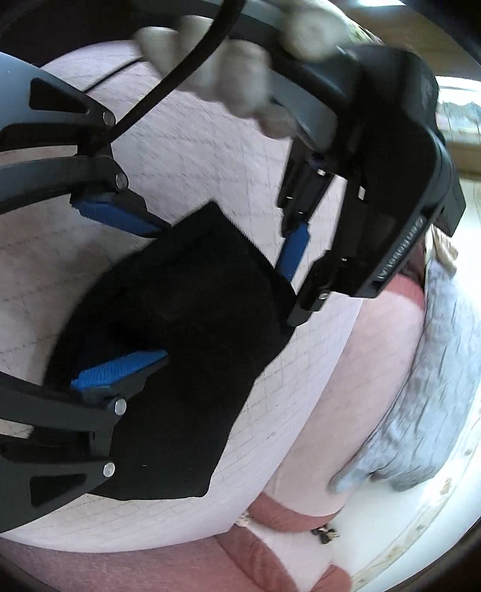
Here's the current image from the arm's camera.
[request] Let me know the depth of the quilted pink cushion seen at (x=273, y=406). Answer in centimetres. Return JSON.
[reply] {"value_cm": 31.0}
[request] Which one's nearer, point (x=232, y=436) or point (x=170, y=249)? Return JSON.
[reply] {"value": "point (x=170, y=249)"}
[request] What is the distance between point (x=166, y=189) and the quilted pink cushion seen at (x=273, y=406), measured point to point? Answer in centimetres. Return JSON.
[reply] {"value_cm": 31.8}
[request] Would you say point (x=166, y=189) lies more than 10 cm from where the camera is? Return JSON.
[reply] {"value": true}
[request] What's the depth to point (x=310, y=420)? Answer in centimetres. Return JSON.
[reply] {"value_cm": 45.6}
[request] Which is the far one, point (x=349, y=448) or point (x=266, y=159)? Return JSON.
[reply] {"value": "point (x=349, y=448)"}
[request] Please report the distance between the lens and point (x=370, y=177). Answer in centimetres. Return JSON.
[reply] {"value_cm": 7.7}
